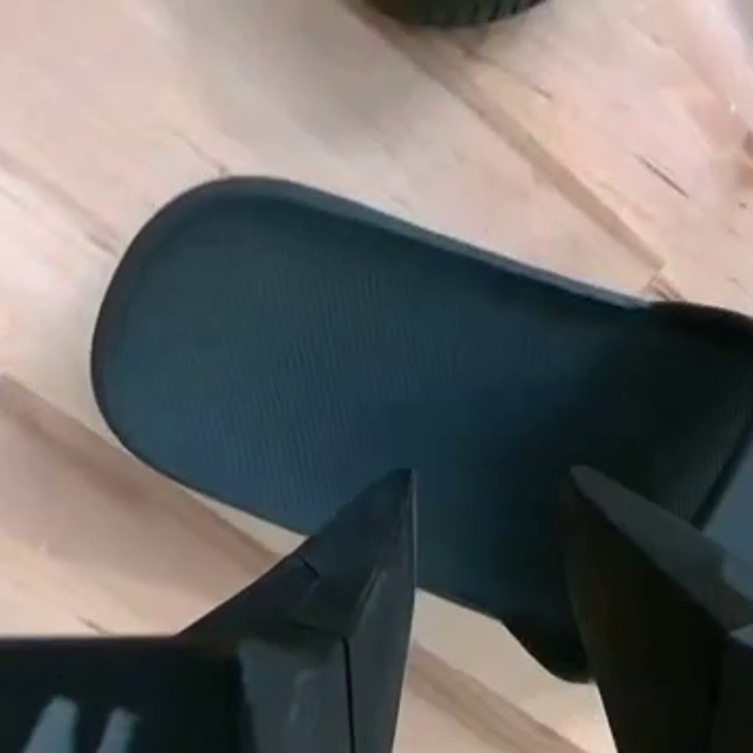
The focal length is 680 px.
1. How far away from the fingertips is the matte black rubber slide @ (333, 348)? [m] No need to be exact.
0.08
